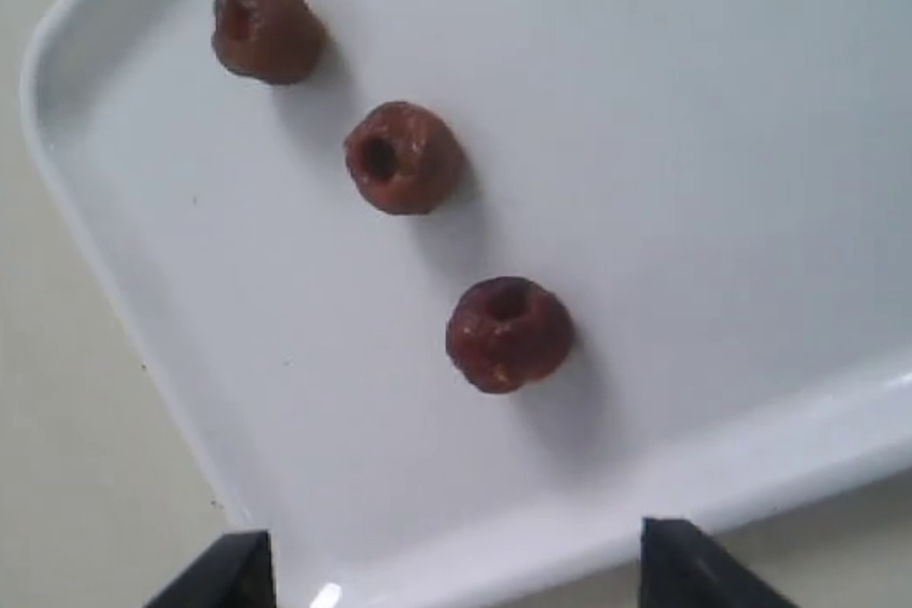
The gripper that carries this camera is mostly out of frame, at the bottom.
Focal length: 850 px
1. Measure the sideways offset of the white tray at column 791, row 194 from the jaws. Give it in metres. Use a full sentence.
Lining my fingers up with the white tray at column 791, row 194 takes a sideways move of 0.065m to the right.
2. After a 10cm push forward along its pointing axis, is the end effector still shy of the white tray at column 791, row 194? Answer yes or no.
no
